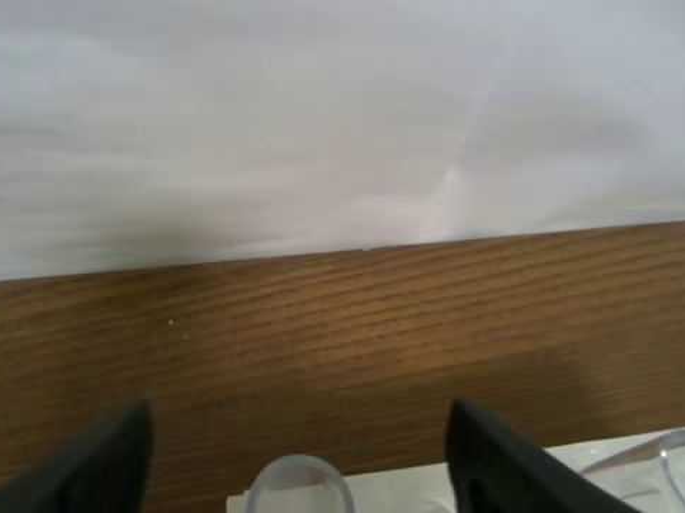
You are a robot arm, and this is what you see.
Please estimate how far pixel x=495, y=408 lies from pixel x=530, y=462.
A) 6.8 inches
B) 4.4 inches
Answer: A
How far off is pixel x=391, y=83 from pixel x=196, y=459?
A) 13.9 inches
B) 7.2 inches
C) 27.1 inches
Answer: B
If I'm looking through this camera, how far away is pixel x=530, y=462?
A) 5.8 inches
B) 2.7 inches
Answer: B
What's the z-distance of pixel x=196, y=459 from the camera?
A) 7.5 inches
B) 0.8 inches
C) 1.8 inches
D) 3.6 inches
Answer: A
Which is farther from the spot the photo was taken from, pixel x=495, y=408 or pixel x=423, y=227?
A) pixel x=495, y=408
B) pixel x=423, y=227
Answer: B
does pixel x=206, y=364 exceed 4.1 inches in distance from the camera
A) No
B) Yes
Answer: B
